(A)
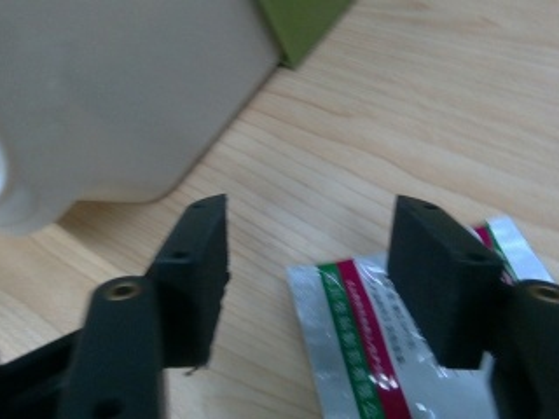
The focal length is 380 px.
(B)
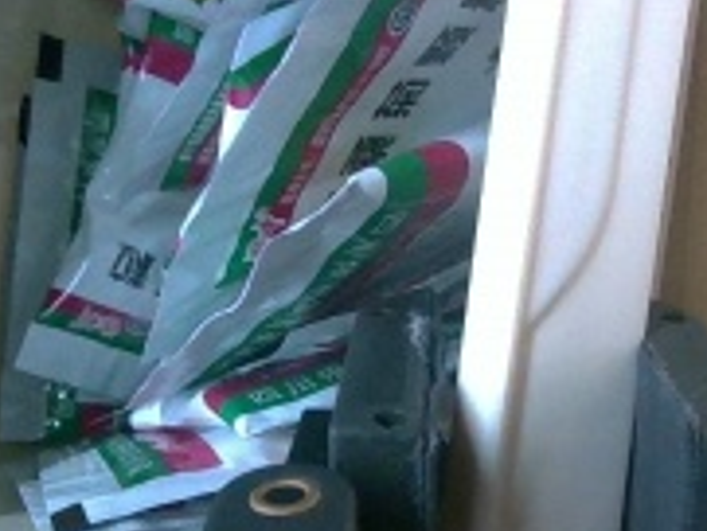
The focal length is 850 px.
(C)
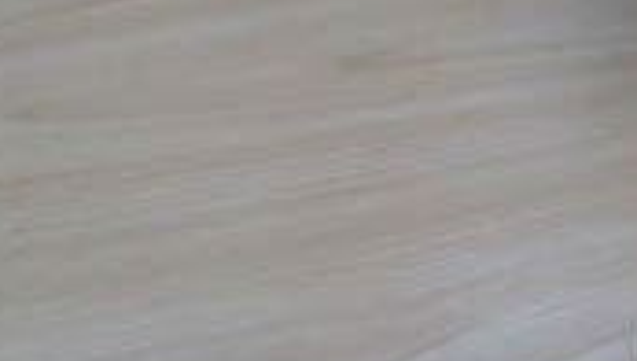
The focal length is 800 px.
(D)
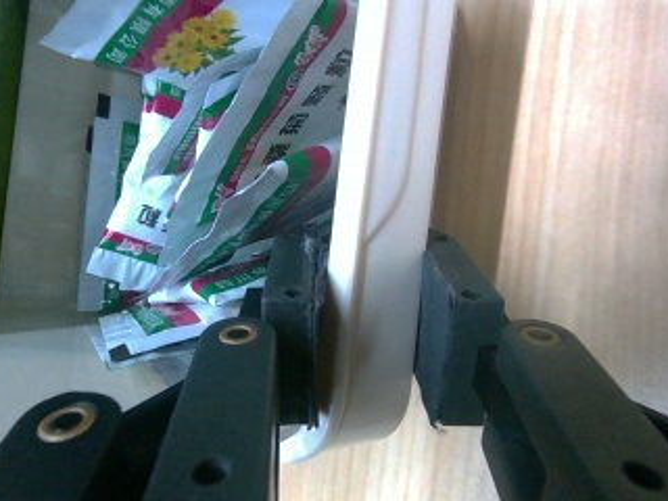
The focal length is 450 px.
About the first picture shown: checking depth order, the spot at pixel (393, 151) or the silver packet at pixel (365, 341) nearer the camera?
the silver packet at pixel (365, 341)
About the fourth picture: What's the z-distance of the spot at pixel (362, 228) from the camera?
8.5 cm
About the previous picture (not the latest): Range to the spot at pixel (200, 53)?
23.1 cm
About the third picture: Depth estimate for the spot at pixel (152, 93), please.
21.7 cm
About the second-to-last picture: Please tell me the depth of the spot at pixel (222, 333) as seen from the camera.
16.4 cm
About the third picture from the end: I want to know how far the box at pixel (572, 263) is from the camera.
8.7 cm
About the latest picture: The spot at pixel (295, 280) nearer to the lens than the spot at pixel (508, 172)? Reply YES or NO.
YES
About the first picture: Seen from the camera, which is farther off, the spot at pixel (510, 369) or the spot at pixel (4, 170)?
the spot at pixel (4, 170)
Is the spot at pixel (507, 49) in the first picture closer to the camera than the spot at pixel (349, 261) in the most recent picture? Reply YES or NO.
NO
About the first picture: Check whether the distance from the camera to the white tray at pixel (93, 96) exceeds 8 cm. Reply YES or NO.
YES
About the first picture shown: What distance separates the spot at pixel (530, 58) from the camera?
18.7 cm
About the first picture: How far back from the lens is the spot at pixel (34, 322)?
13.4 cm
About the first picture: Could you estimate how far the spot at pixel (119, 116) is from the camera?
11.6 cm
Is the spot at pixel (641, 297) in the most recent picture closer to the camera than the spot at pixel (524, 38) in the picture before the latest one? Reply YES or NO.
YES
